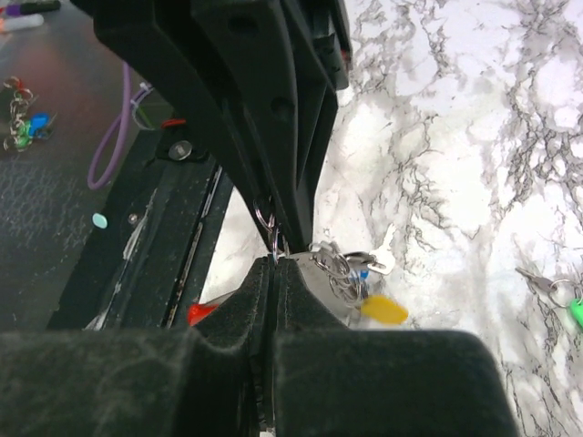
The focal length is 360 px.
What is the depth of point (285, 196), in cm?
14.8
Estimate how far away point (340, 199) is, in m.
0.38
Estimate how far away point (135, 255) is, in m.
0.39
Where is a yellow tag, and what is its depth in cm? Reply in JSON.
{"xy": [383, 310], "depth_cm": 31.2}
